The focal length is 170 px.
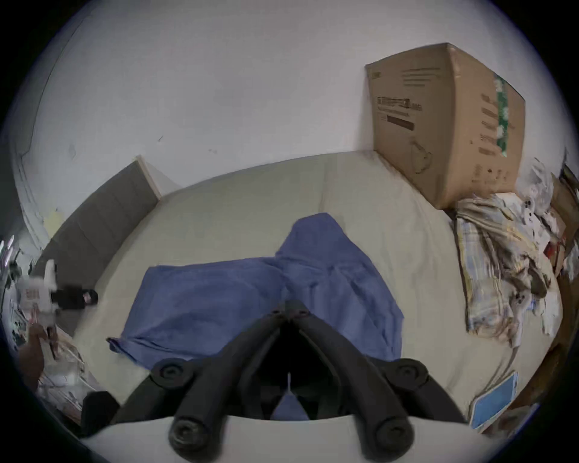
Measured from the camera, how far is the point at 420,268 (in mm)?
286

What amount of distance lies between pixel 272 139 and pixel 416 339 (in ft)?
3.254

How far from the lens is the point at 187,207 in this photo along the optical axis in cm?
73.6

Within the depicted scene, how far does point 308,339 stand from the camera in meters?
0.068

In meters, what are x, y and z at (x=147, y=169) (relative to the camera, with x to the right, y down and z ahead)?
(-1.035, -0.454, 0.917)

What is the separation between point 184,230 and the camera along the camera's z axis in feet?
1.902

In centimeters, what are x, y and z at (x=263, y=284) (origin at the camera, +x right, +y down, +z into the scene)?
(-5.3, 10.7, 33.9)

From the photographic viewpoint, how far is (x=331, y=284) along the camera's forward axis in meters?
0.311

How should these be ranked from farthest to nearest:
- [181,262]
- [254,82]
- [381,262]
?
[254,82] > [181,262] > [381,262]

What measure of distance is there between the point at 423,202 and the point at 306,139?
670 mm

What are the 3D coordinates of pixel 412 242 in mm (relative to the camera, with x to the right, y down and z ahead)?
(292, 25, 338)

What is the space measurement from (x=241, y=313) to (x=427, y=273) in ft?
1.268

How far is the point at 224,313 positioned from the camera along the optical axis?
30.6 cm

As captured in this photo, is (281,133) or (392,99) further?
(281,133)

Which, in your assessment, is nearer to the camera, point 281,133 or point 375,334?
point 375,334

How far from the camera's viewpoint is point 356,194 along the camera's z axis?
20.56 inches

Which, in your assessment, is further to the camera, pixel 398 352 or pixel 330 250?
pixel 330 250

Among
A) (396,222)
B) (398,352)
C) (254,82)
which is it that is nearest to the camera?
(398,352)

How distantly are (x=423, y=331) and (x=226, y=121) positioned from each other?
1114mm

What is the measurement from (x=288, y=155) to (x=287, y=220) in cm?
57.5

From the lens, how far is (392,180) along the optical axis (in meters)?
0.549

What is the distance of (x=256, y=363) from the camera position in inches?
2.16

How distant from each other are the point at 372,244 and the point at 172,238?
0.666m
